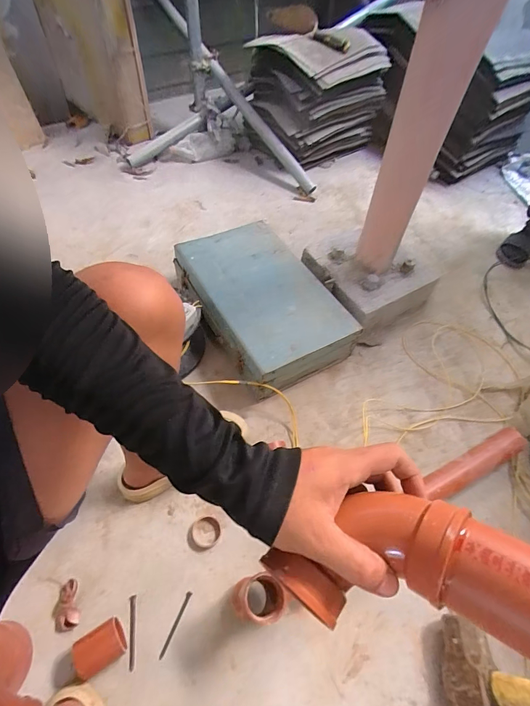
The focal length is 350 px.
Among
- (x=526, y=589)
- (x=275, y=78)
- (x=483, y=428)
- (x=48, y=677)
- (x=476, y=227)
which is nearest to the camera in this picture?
(x=526, y=589)

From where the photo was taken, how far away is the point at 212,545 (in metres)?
0.69

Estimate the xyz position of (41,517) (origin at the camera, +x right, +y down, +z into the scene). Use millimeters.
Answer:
(-246, 181, 388)

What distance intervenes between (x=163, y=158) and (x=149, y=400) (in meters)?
1.48

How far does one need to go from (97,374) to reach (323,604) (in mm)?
228

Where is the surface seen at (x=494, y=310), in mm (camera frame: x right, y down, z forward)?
(719, -134, 1105)

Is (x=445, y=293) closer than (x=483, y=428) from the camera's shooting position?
No

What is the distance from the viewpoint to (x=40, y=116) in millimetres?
1483

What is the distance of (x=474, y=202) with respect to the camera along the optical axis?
1.42 metres

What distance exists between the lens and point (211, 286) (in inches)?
36.46

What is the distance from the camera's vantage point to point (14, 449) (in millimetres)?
374

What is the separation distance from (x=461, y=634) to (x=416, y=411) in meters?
0.45

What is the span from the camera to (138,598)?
2.083 ft

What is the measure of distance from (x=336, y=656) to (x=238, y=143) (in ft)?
5.38

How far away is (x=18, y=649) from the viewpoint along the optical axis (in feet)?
1.86

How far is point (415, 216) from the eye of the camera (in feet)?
4.36

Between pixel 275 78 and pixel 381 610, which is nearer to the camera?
pixel 381 610

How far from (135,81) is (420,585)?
5.756ft

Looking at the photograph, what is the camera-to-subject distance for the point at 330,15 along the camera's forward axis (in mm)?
2023

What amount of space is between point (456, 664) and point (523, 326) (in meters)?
0.91

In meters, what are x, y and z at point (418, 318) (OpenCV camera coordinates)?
(0.459, -0.102, 1.053)

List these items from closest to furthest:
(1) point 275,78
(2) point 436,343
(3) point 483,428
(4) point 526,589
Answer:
(4) point 526,589, (3) point 483,428, (2) point 436,343, (1) point 275,78
